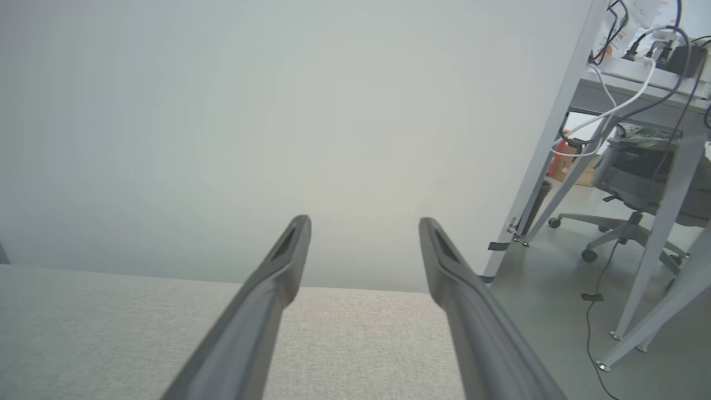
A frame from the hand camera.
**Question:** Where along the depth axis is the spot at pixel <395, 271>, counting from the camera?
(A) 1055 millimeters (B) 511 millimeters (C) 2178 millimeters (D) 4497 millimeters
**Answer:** B

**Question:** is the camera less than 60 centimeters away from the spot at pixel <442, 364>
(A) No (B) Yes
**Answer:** B

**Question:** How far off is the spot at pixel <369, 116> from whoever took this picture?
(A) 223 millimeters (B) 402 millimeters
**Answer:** B

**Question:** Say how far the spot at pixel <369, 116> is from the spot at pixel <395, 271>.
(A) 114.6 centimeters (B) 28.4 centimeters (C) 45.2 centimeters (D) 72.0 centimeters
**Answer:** B

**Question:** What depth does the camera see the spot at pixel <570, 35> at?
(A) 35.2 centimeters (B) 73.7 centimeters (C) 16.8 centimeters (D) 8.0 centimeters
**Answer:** A

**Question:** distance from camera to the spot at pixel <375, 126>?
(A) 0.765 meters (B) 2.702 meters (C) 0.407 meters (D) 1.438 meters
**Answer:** C

